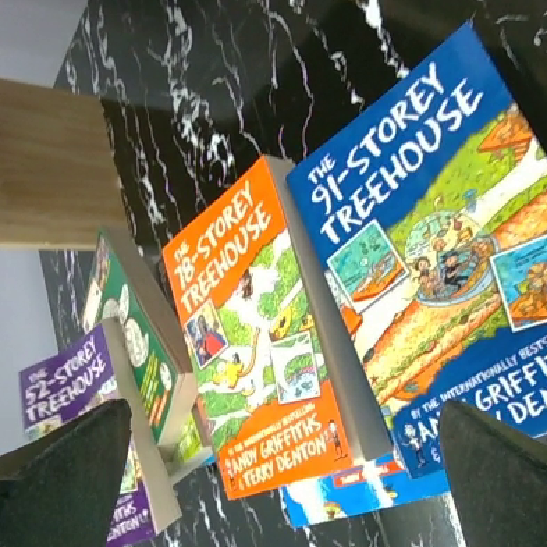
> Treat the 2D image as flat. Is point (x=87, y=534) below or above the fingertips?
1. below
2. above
1. below
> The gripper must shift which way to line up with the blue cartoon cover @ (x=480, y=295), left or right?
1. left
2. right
2. right
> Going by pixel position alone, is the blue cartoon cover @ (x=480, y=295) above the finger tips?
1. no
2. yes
2. yes
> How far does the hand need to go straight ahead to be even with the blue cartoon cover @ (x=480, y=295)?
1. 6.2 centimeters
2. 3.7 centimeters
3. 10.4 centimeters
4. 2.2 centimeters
3. 10.4 centimeters
